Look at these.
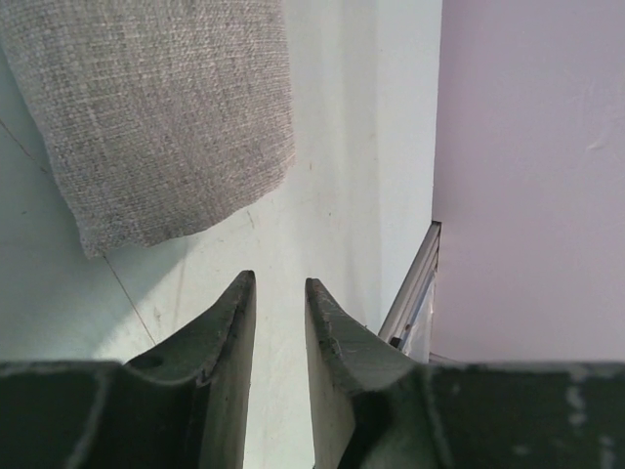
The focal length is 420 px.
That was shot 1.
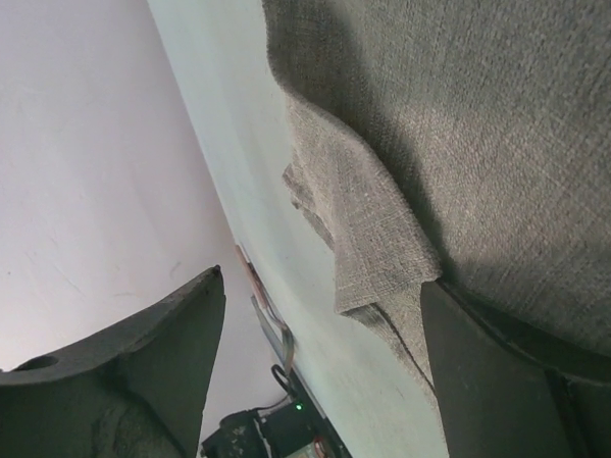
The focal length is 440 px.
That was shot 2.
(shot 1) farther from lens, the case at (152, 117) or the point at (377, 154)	the point at (377, 154)
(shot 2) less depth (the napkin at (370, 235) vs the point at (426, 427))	the napkin at (370, 235)
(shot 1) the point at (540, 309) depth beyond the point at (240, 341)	536 millimetres
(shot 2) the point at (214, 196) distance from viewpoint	814 millimetres
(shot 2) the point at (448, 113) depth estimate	108 millimetres
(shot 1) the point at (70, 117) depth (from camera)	81 millimetres
